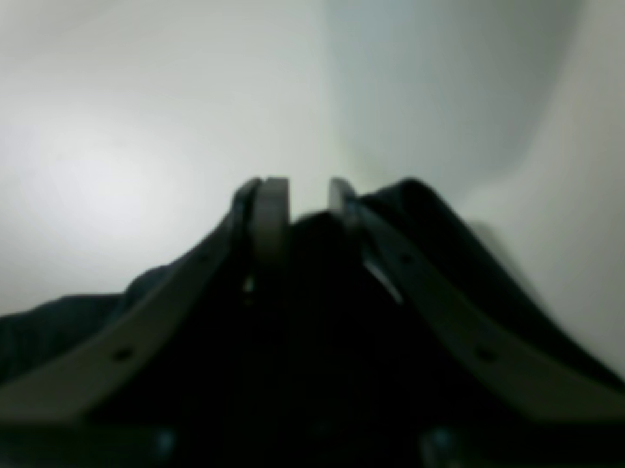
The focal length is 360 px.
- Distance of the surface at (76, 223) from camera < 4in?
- no
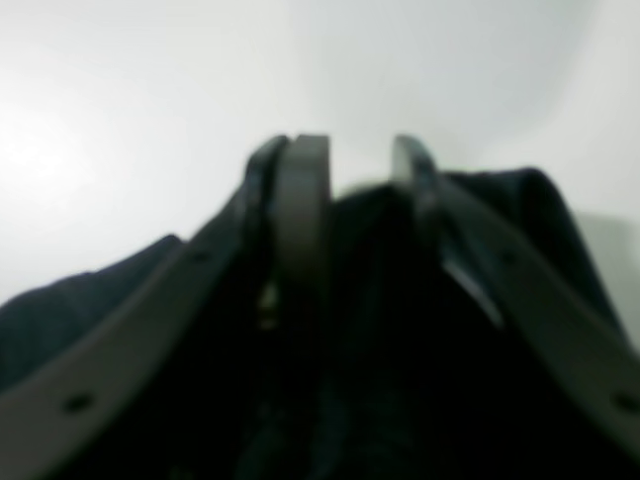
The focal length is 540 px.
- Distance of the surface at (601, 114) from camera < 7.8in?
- yes
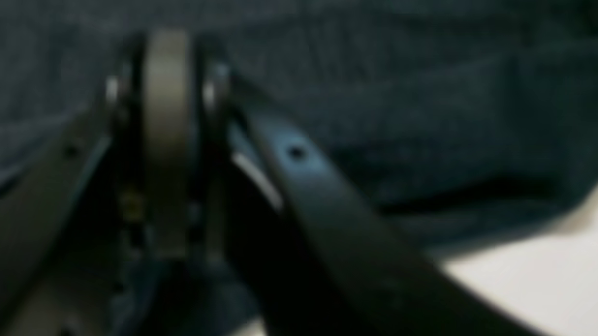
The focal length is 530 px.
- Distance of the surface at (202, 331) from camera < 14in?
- yes
